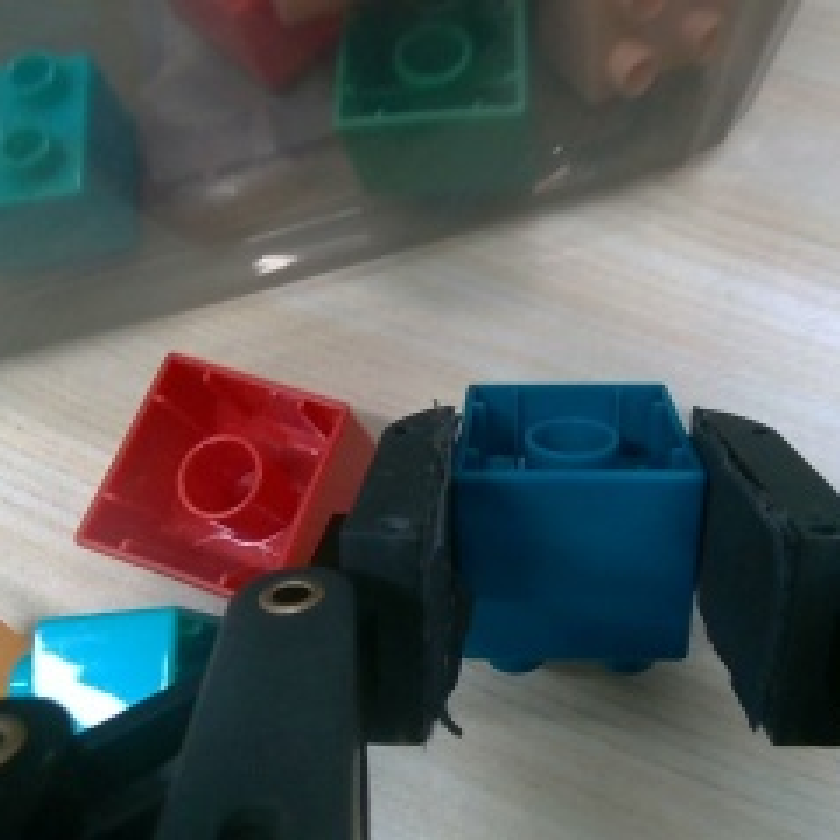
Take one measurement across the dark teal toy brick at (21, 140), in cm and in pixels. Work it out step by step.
True size ≈ 3.8 cm
Edges: (21, 57), (21, 271)
Size in pixels = 271 - 57 = 214 px
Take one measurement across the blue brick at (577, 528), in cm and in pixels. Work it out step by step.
True size ≈ 3.5 cm
Edges: (577, 386), (577, 659)
Size in pixels = 659 - 386 = 273 px
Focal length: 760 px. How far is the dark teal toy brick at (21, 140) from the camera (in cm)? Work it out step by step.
Depth = focal length * true size / size in pixels = 760 * 3.8 / 214 = 13.5 cm
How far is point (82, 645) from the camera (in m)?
0.10
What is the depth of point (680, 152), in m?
0.14
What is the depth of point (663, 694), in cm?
11.9
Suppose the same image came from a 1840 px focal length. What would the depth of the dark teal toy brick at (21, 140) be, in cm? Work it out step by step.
Depth = focal length * true size / size in pixels = 1840 * 3.8 / 214 = 32.7 cm
